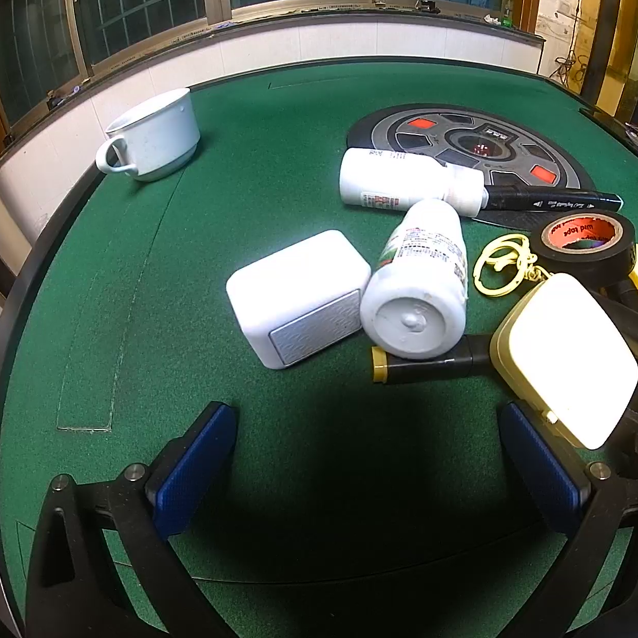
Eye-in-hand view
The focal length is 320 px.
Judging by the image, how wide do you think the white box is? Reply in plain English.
I'd estimate 0.047 m.
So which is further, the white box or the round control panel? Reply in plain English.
The round control panel is further.
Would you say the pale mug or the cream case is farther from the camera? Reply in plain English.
the pale mug
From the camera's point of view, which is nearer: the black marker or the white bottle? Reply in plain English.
The white bottle, by the look of it.
